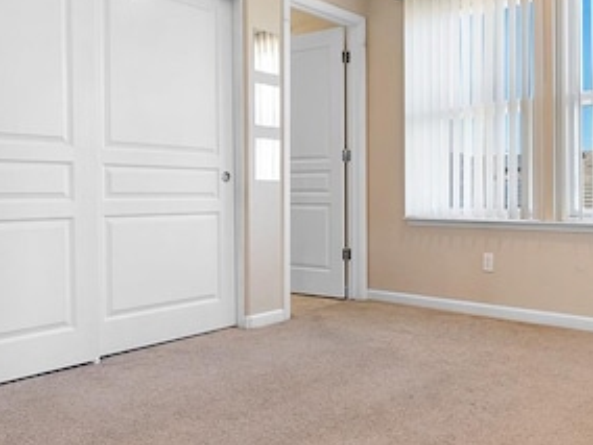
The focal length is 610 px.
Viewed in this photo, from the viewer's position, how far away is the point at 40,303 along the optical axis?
3.03 meters

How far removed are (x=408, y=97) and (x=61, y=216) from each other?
98.2 inches

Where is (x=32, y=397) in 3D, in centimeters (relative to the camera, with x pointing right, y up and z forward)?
(-106, -71, 267)

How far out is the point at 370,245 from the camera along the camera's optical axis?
475 cm

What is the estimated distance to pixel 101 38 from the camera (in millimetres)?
3196

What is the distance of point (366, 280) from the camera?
15.7 ft

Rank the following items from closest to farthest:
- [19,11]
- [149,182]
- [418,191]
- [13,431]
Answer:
1. [13,431]
2. [19,11]
3. [149,182]
4. [418,191]

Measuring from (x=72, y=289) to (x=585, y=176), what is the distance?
2892 mm

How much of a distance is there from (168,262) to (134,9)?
1389mm

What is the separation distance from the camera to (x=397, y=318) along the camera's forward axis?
402cm

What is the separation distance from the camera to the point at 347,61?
4.71m

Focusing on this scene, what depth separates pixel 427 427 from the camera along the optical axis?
2.13 metres

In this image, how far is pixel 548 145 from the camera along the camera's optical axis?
11.8 feet

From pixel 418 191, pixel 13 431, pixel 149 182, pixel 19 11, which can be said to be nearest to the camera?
pixel 13 431

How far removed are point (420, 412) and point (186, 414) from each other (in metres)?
0.88

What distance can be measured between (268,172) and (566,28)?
81.5 inches

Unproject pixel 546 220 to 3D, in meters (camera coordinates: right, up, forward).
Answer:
(1.58, 0.01, 3.65)

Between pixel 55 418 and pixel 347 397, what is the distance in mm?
1095

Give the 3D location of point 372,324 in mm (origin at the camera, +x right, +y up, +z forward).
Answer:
(503, -647, 3860)

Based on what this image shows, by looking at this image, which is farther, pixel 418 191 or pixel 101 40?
pixel 418 191

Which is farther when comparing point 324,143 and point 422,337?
point 324,143

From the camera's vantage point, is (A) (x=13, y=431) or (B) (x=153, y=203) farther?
(B) (x=153, y=203)

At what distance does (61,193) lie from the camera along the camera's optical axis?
308 cm
